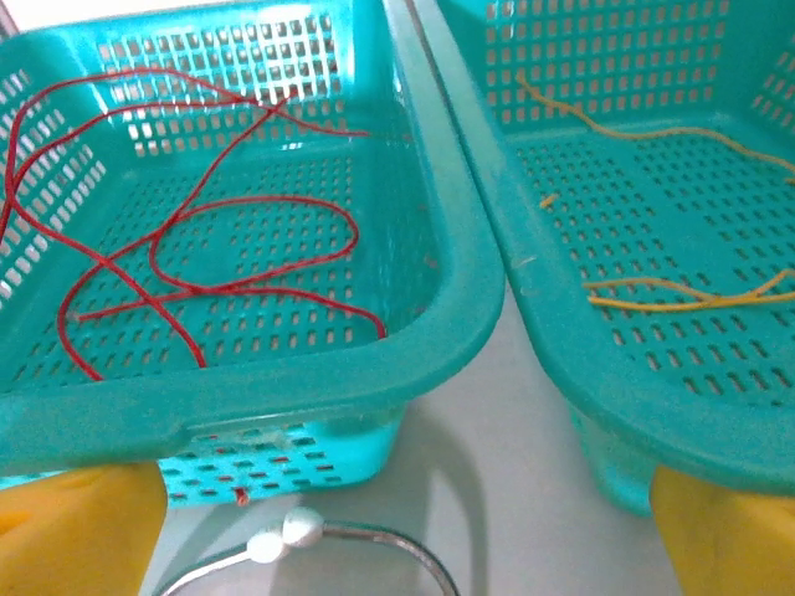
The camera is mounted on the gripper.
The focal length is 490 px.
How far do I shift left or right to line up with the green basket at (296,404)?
0.7 in to the left

